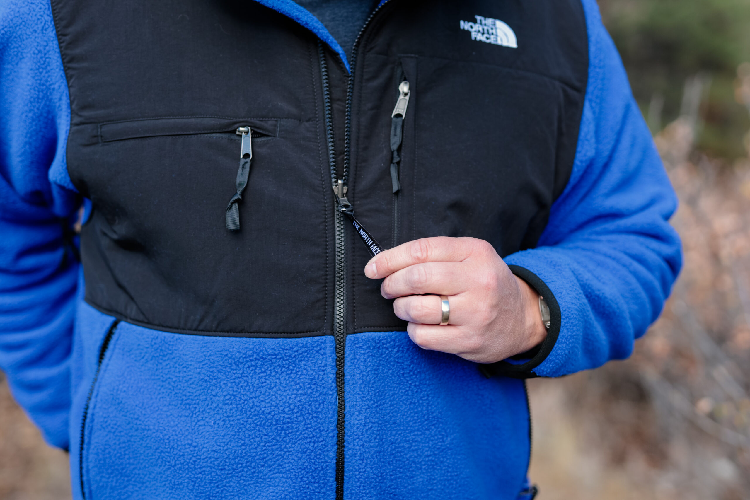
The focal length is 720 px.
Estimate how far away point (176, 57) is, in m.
0.490
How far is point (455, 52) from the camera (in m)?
0.534
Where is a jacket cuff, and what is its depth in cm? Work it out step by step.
Position in the image: (538, 349)
Opposite edges: (516, 378), (544, 283)
Size in pixels = √((544 - 516)² + (378 - 283)²) = 99 px
True size ≈ 7.0 cm
Depth = focal length × true size / size in pixels = 720 × 7.0 / 99 = 50.9 cm
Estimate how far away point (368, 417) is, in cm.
48.7
